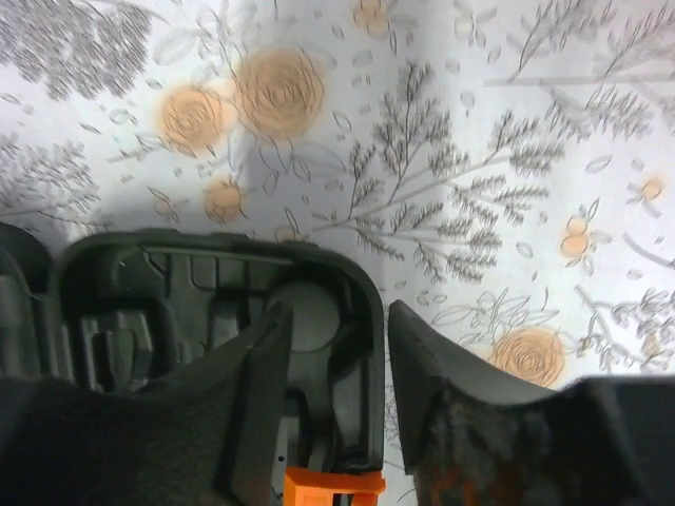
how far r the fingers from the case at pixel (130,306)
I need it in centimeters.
The case at pixel (130,306) is 10.2 cm away.
